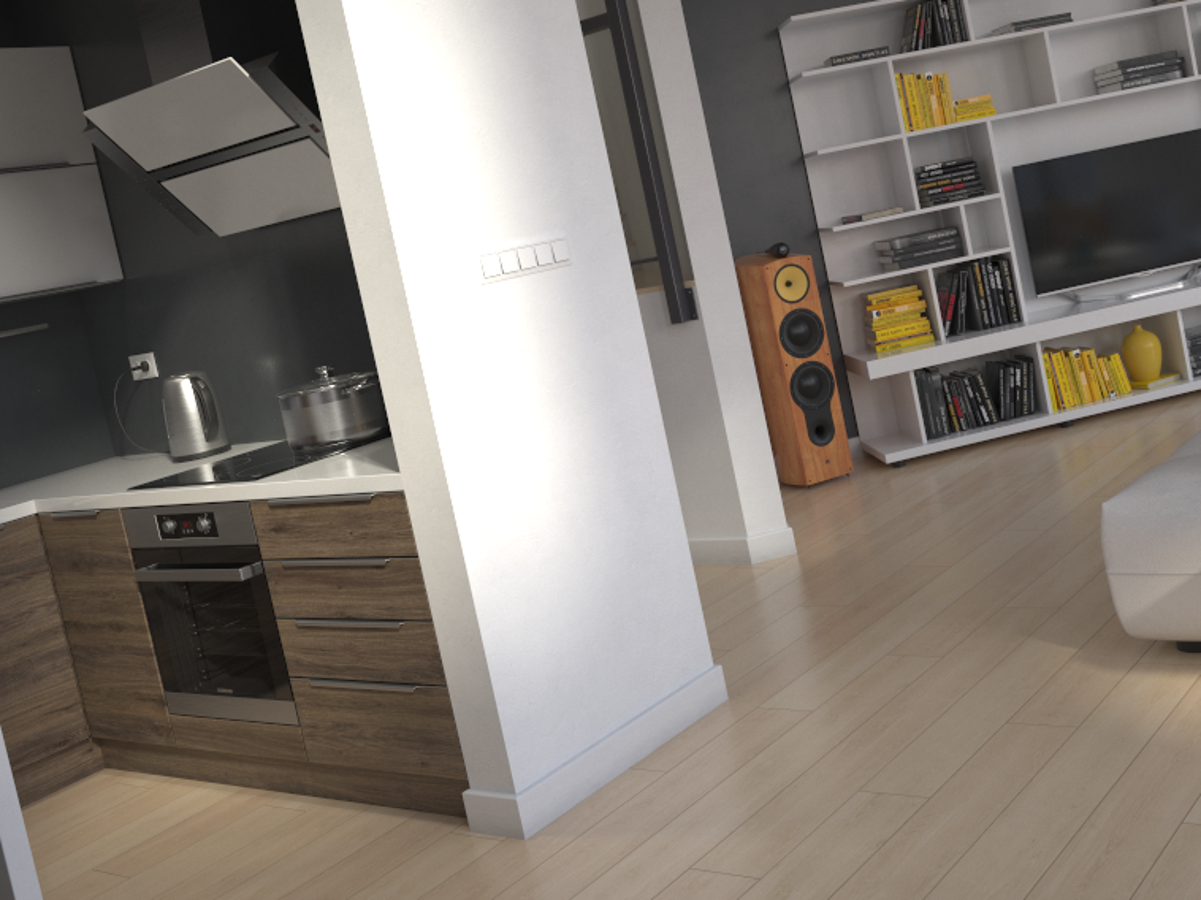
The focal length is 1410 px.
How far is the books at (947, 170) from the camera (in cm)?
652.1
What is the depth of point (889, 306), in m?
6.495
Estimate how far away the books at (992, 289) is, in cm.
656.5
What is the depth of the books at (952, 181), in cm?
650.1
